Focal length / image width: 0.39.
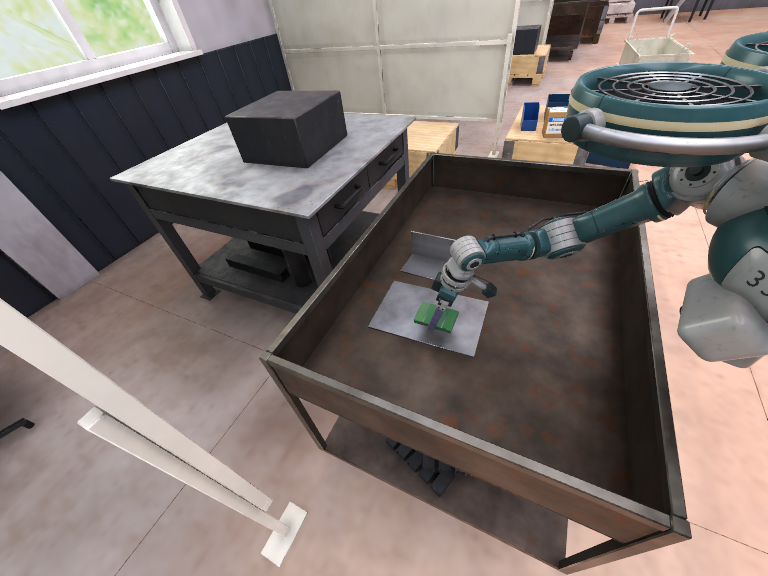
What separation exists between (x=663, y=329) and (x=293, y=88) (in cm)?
381.6

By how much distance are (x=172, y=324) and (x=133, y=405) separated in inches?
62.77

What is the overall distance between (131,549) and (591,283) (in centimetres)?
173.9

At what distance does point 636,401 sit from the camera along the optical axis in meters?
0.647

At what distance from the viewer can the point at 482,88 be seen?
272.1 cm

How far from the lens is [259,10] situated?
9.631ft

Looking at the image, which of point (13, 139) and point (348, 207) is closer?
point (348, 207)

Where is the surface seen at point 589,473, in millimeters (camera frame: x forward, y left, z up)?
(610, -391, -353)

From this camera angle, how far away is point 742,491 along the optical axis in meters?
1.042

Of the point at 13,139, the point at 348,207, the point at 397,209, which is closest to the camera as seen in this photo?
the point at 397,209

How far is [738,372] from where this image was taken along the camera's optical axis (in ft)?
4.330

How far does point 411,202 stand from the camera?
1283 millimetres

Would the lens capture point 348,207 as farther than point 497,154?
No

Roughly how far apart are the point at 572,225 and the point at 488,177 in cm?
74.4

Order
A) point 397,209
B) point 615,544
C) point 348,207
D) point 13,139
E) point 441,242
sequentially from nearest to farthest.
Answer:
point 615,544
point 441,242
point 397,209
point 348,207
point 13,139

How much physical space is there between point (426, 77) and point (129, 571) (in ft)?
11.618

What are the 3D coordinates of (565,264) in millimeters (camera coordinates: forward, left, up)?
(1020, -578, 75)

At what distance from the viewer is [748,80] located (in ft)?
1.436

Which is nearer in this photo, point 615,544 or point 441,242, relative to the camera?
point 615,544

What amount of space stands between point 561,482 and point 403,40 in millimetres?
3297

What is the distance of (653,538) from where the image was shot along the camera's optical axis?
465 mm

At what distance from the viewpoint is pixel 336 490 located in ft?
3.800

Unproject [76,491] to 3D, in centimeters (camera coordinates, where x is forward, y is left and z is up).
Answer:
(124.3, 119.3, -79.0)
